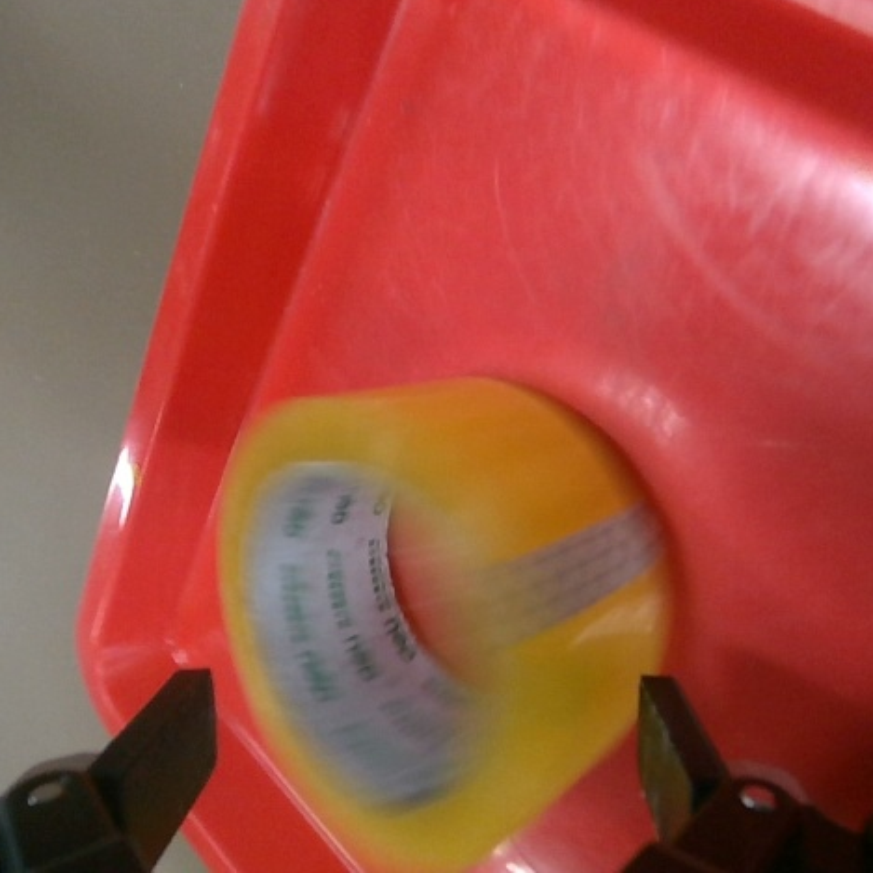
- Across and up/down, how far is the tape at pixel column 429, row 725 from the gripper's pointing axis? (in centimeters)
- 0.3 cm to the left and 2.3 cm down
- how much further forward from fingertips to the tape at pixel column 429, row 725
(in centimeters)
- 2.7 cm
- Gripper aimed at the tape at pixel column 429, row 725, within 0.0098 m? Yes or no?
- no
